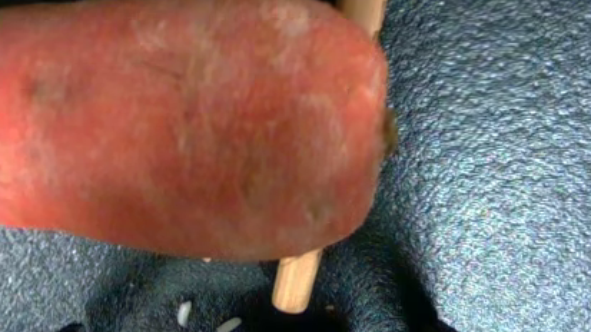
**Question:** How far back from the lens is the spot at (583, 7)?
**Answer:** 7 centimeters.

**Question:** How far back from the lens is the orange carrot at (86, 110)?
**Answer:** 5 centimeters.

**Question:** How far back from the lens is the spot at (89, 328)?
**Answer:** 9 centimeters.

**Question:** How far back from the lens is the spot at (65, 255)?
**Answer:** 9 centimeters.

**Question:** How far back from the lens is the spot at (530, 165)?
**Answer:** 8 centimeters.

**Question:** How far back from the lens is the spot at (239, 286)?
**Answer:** 9 centimeters.

